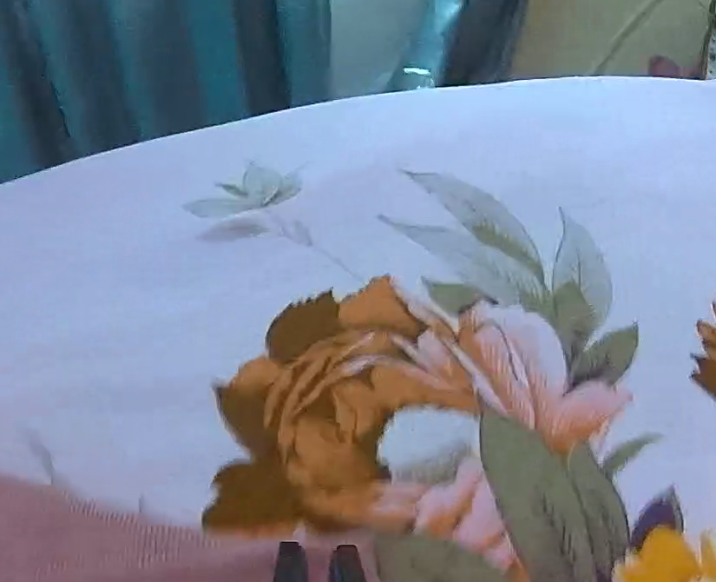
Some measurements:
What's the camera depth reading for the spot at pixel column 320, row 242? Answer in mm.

272

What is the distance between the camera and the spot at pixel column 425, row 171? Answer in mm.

313

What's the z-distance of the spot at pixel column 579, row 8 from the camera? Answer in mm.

1128

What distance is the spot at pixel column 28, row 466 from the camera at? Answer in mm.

189

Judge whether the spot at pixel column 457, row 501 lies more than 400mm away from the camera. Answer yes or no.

No.

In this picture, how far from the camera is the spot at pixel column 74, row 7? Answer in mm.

1024

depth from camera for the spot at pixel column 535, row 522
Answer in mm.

164

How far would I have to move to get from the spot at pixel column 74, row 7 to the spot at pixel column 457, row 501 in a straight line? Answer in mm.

1167

